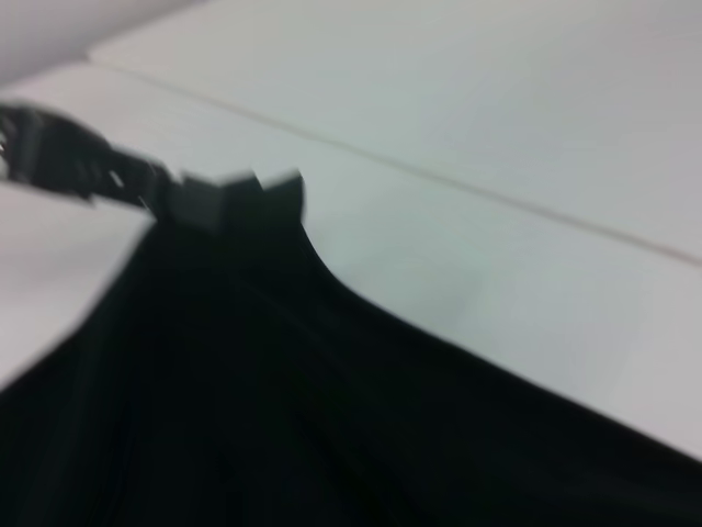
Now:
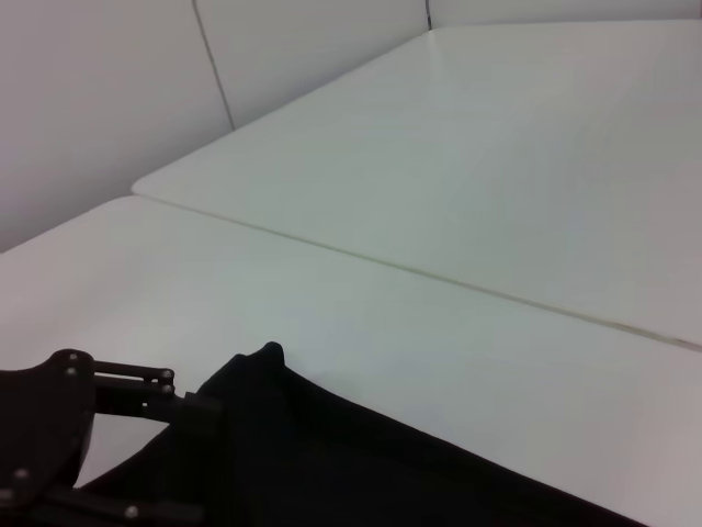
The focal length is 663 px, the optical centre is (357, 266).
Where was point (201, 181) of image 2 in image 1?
[167, 56]
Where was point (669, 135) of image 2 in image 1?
[669, 46]
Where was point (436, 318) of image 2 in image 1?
[413, 212]
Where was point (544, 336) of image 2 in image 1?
[525, 236]
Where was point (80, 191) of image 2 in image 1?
[34, 58]
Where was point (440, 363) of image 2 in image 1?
[415, 257]
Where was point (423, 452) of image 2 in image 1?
[392, 342]
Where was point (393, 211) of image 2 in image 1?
[374, 102]
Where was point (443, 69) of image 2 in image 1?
out of view
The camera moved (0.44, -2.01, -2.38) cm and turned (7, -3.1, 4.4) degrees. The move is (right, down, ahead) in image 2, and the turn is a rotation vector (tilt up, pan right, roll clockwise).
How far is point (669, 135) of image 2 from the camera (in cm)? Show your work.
Match in image 1: (669, 46)
Lens distortion: small
With the camera's turn undone = (669, 46) rotated by (-7, 3.1, -4.4) degrees = (687, 104)
Parallax in y = 104 − 135 = -31 px
Pixels from centre = 104 − 266 = -162 px
Depth = (focal length × move down − pixels from centre × move ahead) ÷ parallax = (663 × (-2.01) − (-162) × (-2.38)) ÷ (-31) = (-1332.63 − 385.56) ÷ (-31) = -1718.19 ÷ (-31) = 55.4 cm
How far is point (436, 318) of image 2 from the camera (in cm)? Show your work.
Match in image 1: (413, 212)
Lens distortion: small
With the camera's turn undone = (413, 212) rotated by (-7, 3.1, -4.4) degrees = (448, 287)
Parallax in y = 287 − 318 = -31 px
Pixels from centre = 287 − 266 = 21 px
Depth = (focal length × move down − pixels from centre × move ahead) ÷ parallax = (663 × (-2.01) − 21 × (-2.38)) ÷ (-31) = (-1332.63 − (-49.98)) ÷ (-31) = -1282.65 ÷ (-31) = 41.4 cm
